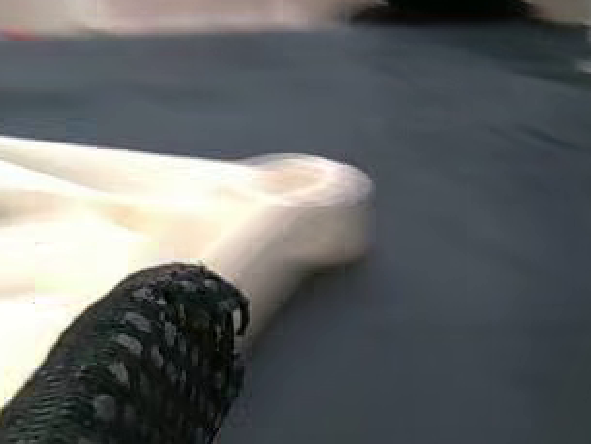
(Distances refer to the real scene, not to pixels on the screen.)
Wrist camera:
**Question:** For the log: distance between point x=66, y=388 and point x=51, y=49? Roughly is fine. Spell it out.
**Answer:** Nine hundred thirty-six millimetres

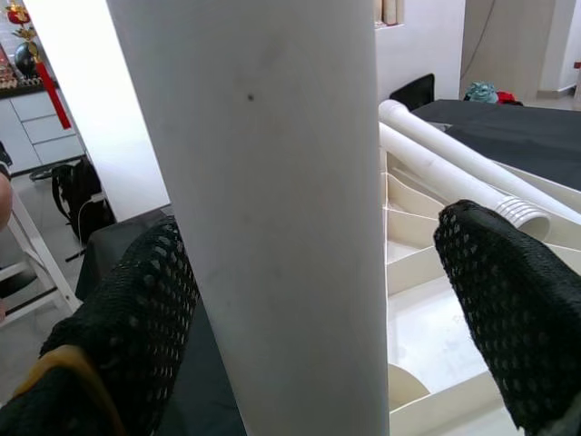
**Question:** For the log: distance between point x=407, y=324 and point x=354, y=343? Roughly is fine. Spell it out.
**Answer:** Two hundred thirty-two millimetres

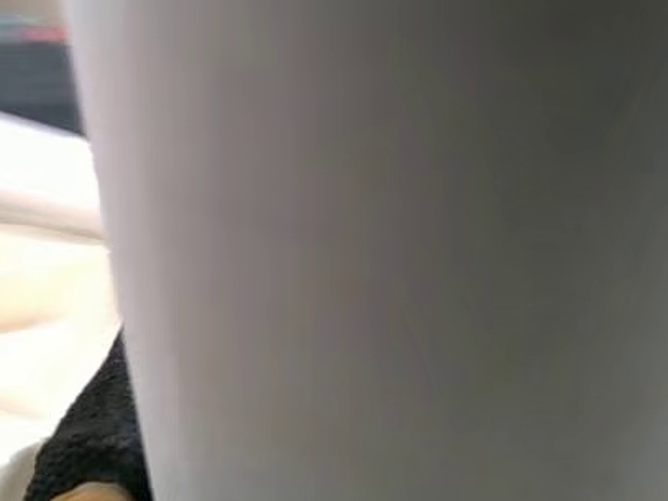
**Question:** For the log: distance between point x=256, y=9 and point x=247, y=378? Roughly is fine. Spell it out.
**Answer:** Twenty-nine millimetres

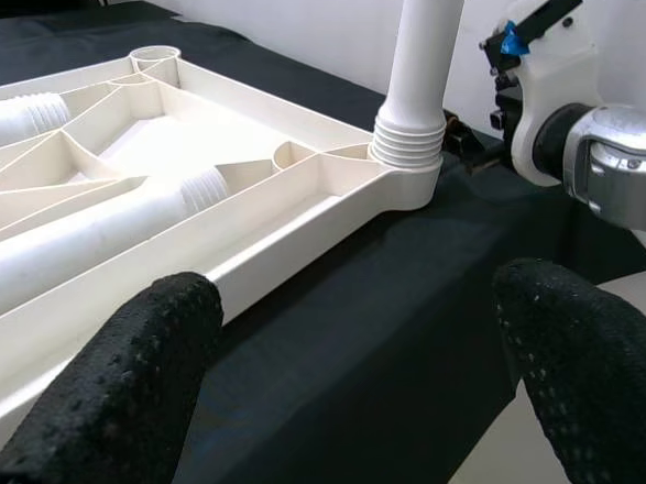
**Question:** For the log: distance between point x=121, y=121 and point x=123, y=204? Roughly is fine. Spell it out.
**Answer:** Two hundred five millimetres

